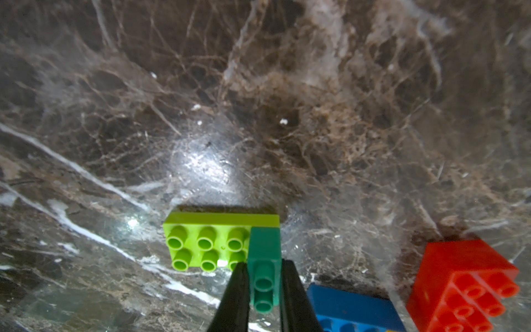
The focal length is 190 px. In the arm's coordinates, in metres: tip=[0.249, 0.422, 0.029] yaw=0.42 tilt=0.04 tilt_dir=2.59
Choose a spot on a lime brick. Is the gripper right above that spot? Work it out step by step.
Lime brick: pixel (207, 244)
Spot straight below the gripper: (265, 271)
Gap right in the image: about -0.032 m
Gap up in the image: about 0.006 m
Image right, in the arm's axes = (cos(yaw), sin(yaw)) = (cos(0.42), sin(0.42)) = (0.913, 0.408)
Image up, in the arm's axes = (-sin(yaw), cos(yaw)) = (-0.408, 0.913)
Move = gap right * image right + gap up * image up = -0.032 * (0.913, 0.408) + 0.006 * (-0.408, 0.913) = (-0.032, -0.008) m
New position = tip + move = (0.249, 0.422) + (-0.032, -0.008) = (0.217, 0.414) m
Length of the move = sqrt((-0.032)^2 + (-0.008)^2) = 0.033 m
Lined up (within 0.02 m)? 0.033 >= 0.02, so no
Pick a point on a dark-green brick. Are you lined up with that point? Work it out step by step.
Dark-green brick: pixel (264, 247)
Spot straight below the gripper: (265, 271)
Gap right in the image: about -0.001 m
Gap up in the image: about 0.016 m
Image right, in the arm's axes = (cos(yaw), sin(yaw)) = (cos(0.42), sin(0.42)) = (0.913, 0.408)
Image up, in the arm's axes = (-sin(yaw), cos(yaw)) = (-0.408, 0.913)
Move = gap right * image right + gap up * image up = -0.001 * (0.913, 0.408) + 0.016 * (-0.408, 0.913) = (-0.007, 0.014) m
New position = tip + move = (0.249, 0.422) + (-0.007, 0.014) = (0.242, 0.436) m
Length of the move = sqrt((-0.007)^2 + 0.014^2) = 0.016 m
Lined up (within 0.02 m)? 0.016 < 0.02, so yes
